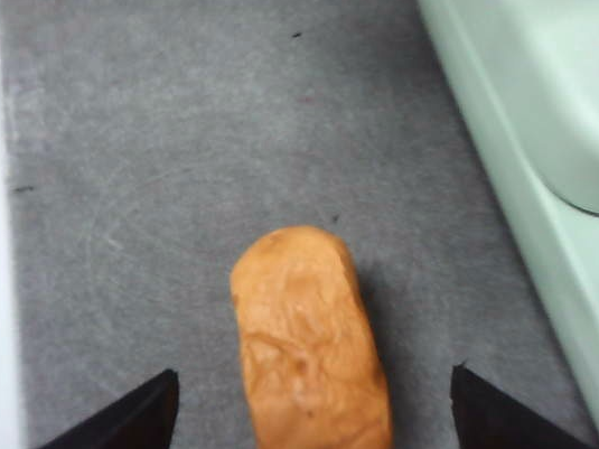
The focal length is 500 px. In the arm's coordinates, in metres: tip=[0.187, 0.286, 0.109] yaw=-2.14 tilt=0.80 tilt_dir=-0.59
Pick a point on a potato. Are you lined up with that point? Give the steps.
Potato: pixel (314, 380)
Going straight down, the gripper lands at: (314, 408)
Gap right in the image: about -0.001 m
Gap up in the image: about 0.009 m
Image right, in the arm's axes = (cos(yaw), sin(yaw)) = (cos(-2.14), sin(-2.14)) = (-0.539, -0.842)
Image up, in the arm's axes = (-sin(yaw), cos(yaw)) = (0.842, -0.539)
Move = gap right * image right + gap up * image up = -0.001 * (-0.539, -0.842) + 0.009 * (0.842, -0.539) = (0.008, -0.004) m
Goal = tip + move = (0.187, 0.286) + (0.008, -0.004) = (0.195, 0.282) m
Length of the move = sqrt(0.008^2 + (-0.004)^2) = 0.009 m
Lined up (within 0.02 m)? 0.009 < 0.02, so yes
